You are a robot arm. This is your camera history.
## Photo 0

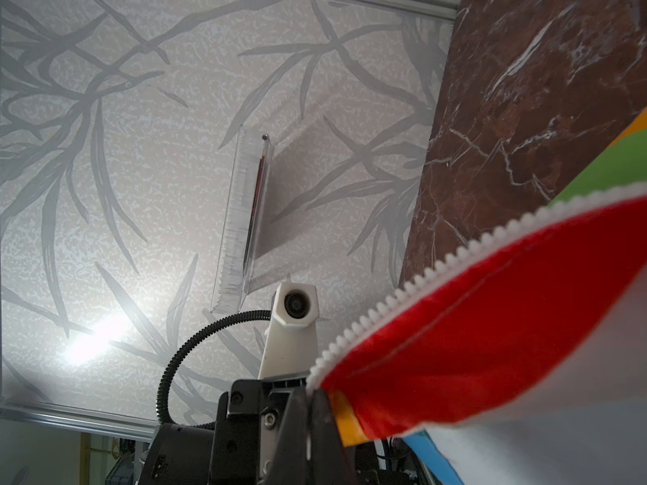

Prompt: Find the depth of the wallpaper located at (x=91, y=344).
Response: 0.649 m

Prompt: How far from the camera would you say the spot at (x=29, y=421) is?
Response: 0.636 m

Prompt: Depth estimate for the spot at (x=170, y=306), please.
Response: 0.651 m

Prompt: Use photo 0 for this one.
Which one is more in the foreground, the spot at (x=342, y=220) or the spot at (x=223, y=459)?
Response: The spot at (x=223, y=459)

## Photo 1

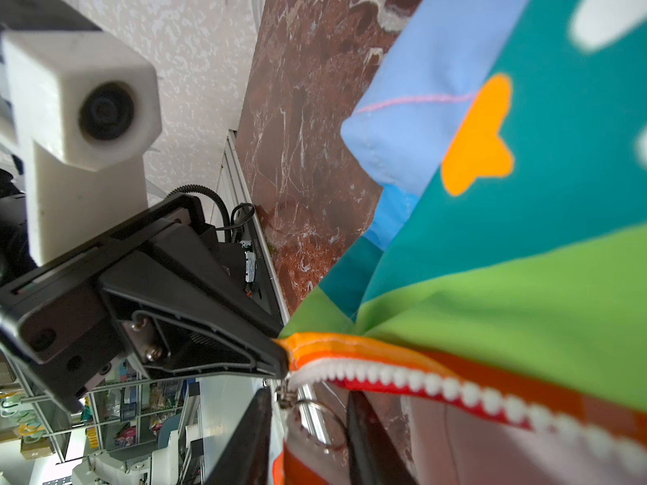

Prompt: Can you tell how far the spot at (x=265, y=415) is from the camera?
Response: 0.078 m

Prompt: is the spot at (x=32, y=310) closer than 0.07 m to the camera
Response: No

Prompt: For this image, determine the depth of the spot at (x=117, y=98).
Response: 0.083 m

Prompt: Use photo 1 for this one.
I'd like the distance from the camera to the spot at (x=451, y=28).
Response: 0.070 m

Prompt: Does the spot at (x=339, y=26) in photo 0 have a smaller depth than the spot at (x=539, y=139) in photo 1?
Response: No

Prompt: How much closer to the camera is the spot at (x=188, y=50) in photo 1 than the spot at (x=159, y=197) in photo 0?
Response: 0.170 m

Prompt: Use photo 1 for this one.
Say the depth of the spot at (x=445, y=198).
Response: 0.072 m

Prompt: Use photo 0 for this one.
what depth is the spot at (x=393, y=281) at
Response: 0.682 m

